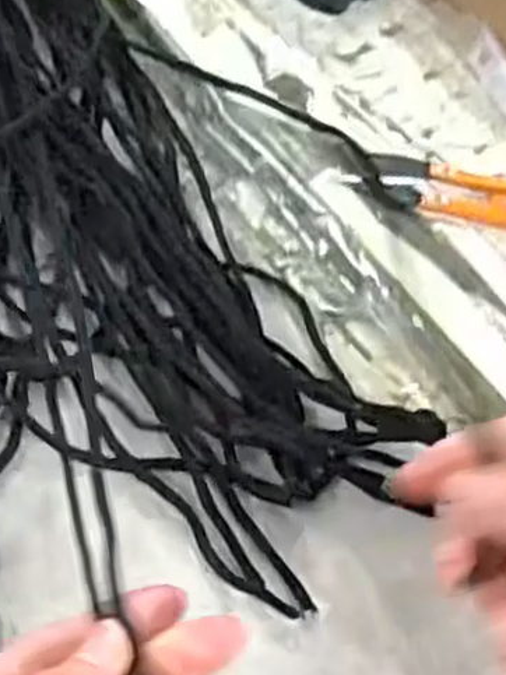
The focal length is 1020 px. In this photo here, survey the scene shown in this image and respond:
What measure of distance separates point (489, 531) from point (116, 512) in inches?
5.27

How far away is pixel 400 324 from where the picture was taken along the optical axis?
39.0 centimetres

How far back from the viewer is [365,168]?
0.406 metres

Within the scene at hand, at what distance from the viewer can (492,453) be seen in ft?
0.924

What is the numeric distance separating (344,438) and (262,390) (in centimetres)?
3.4

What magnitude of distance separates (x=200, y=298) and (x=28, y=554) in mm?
114

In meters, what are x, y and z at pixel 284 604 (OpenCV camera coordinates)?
(0.011, 0.089, 0.333)

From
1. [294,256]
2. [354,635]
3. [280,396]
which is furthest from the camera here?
[294,256]

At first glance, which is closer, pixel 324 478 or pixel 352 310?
pixel 324 478

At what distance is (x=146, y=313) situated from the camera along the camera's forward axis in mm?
378

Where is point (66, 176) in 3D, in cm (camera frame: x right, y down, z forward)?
(-7.4, -6.2, 40.9)

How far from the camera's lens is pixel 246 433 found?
360 mm

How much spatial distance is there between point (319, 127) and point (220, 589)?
0.623ft

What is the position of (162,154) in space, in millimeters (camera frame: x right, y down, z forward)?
(-36, -72, 418)

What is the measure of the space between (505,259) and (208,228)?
11.3cm

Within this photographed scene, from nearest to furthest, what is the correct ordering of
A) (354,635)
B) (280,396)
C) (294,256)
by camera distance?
(354,635) → (280,396) → (294,256)

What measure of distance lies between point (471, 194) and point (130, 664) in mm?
234

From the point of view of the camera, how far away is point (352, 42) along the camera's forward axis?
448 millimetres

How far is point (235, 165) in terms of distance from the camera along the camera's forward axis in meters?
0.421

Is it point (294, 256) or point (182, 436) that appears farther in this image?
point (294, 256)

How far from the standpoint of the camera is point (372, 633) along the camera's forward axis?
33.1 cm

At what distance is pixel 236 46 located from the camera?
44.2 cm
